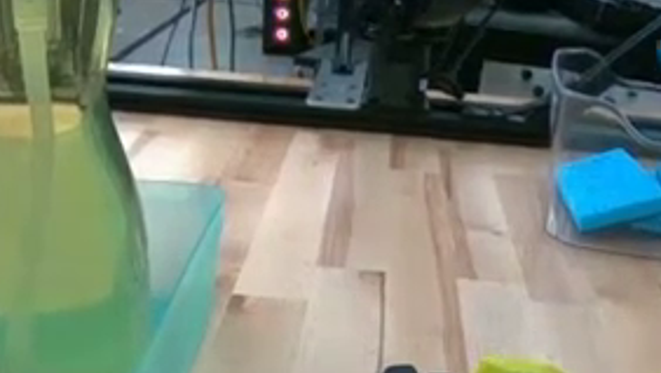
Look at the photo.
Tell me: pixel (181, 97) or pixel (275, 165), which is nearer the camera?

pixel (275, 165)

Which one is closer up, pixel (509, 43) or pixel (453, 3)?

pixel (453, 3)

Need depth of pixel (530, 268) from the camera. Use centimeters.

51.5 centimeters

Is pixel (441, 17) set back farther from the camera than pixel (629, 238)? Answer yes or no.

yes

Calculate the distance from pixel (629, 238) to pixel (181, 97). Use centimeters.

43.8 centimeters

